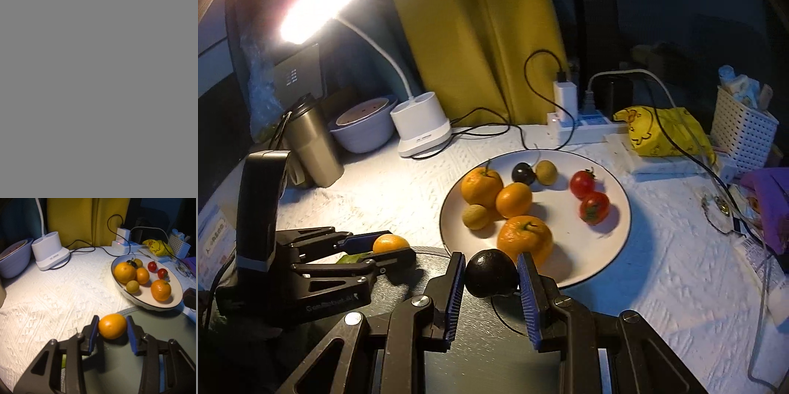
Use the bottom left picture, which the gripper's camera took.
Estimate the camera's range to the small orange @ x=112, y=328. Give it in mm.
98 millimeters.
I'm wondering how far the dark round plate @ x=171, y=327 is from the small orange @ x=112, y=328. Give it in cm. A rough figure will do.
12 centimeters.
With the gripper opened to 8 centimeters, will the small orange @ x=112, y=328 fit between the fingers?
Yes.
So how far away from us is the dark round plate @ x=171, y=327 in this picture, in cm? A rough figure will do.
14 centimeters.
